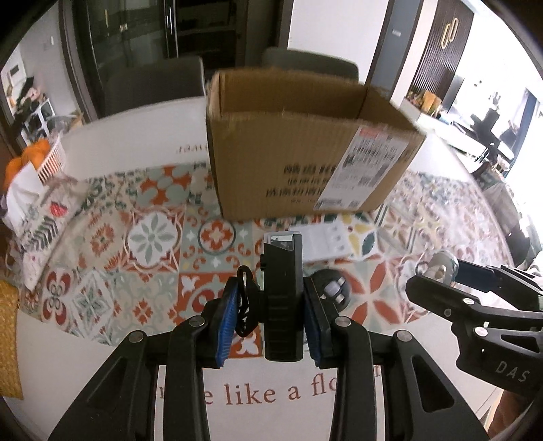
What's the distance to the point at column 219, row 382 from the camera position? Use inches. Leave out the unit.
6.8
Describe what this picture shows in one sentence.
A black robotic gripper reaches over a table with a floral-patterned covering, where a cardboard box and a few small items sit, with chairs around it and another black robotic arm on the right.
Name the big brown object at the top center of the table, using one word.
Box
